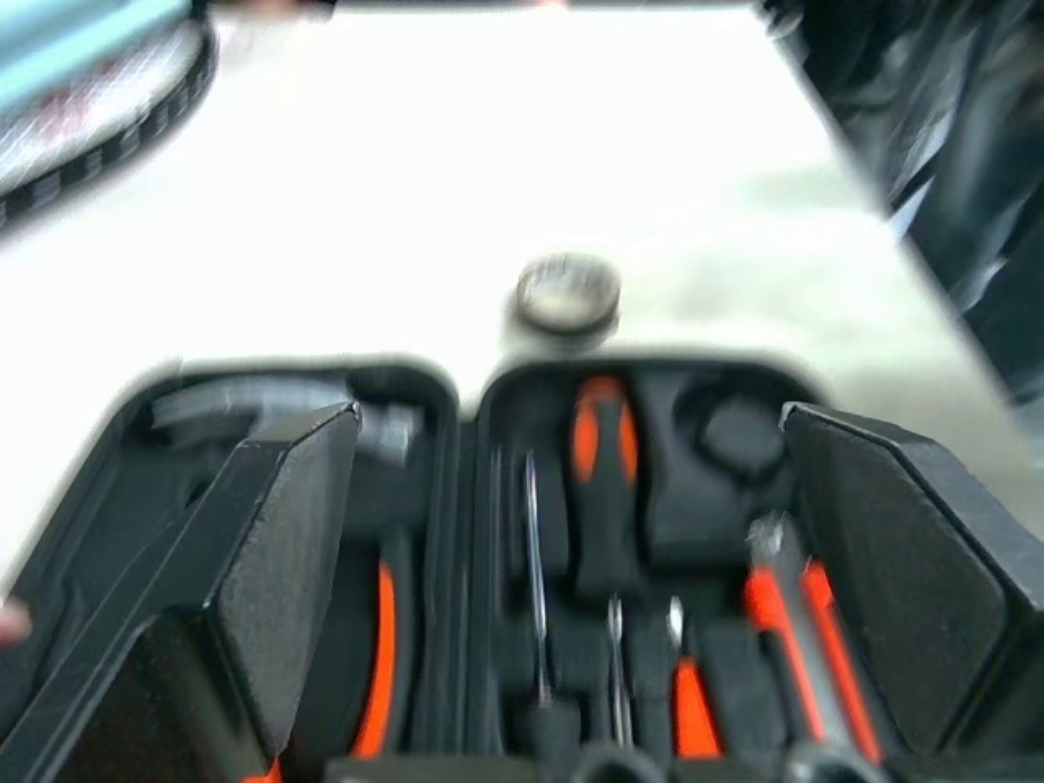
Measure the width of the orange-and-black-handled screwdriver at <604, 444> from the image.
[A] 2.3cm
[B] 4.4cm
[A]
